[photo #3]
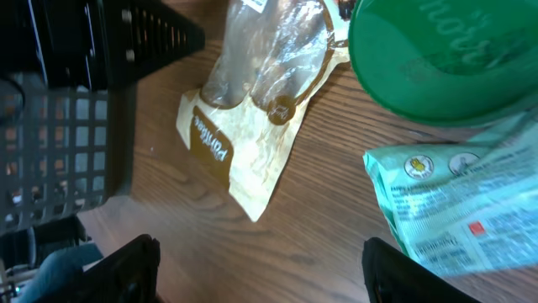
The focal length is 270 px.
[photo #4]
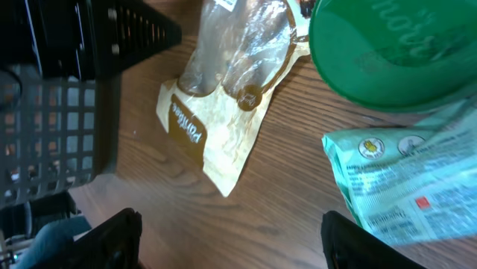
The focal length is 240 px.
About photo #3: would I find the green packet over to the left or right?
Right.
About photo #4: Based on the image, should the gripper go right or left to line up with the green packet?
Right.
